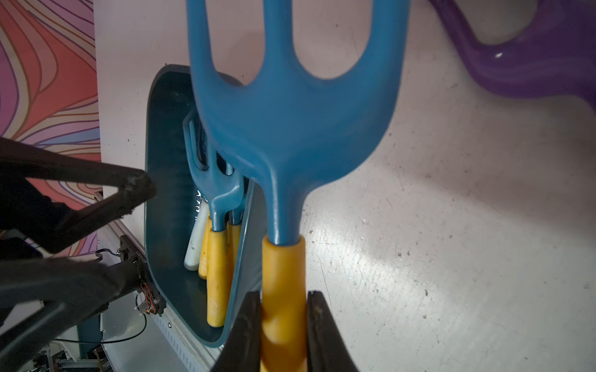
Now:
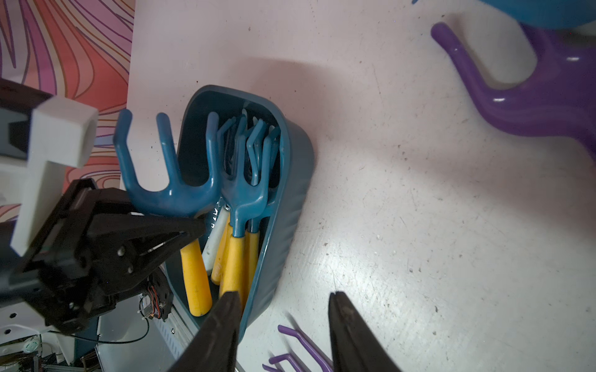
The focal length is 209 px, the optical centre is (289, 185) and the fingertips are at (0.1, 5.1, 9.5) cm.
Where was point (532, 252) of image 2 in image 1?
[528, 228]
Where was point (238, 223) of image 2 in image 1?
[216, 216]
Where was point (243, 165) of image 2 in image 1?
[215, 155]
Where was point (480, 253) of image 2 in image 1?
[471, 232]
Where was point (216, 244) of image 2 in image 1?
[200, 238]
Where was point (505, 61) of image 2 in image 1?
[499, 10]
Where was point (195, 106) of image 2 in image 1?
[161, 91]
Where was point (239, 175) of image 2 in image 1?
[212, 165]
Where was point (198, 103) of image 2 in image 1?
[162, 86]
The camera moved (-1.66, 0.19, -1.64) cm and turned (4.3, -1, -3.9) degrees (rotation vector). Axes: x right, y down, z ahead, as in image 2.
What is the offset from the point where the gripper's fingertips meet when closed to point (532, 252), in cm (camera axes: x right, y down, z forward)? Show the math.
In image 1: (528, 228)
Lens distortion: small, but non-square pixels can throw off triangulation
Depth: about 13.1 cm
Right of the camera: about 15.3 cm
Down from the camera: about 3.9 cm
Offset = (right, down, depth) - fingertips = (15.3, 3.9, 13.1) - (0.1, 5.1, 9.5) = (15.2, -1.2, 3.6) cm
Is that point where the fingertips would close? no
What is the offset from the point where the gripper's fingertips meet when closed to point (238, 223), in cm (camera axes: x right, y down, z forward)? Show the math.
In image 1: (216, 216)
Lens distortion: small
With the camera's turn undone = (216, 216) rotated by (-4.3, 1, 3.9) degrees = (217, 227)
Parallax in x = 217 - 238 = -21 px
Pixels from centre = 217 - 289 = -72 px
Depth = (focal length * move right - pixels from centre * move ahead) / parallax = (209 * (-1.66) - (-72) * (-1.64)) / (-21) = (-346.94 - 118.08) / (-21) = -465.02 / (-21) = 22.1 cm
Right of the camera: about -5.4 cm
Down from the camera: about 3.7 cm
Offset = (right, down, depth) - fingertips = (-5.4, 3.7, 22.1) - (0.1, 5.1, 9.5) = (-5.5, -1.4, 12.6) cm
Is that point where the fingertips would close? no
